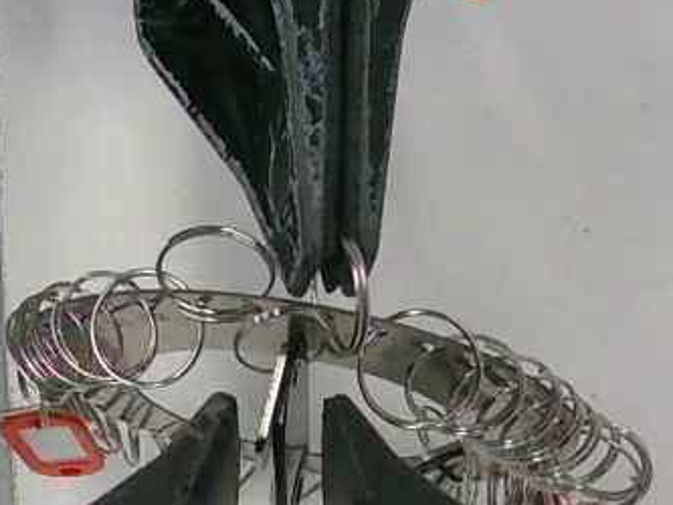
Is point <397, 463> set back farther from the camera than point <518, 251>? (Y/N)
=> N.
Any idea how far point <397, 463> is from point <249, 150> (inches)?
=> About 2.8 inches.
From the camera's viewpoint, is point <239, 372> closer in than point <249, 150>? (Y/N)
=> N.
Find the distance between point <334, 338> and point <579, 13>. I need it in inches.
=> About 13.2 inches.
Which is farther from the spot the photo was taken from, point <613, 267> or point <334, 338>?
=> Point <613, 267>.
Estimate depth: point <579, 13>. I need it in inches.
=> About 16.6 inches.
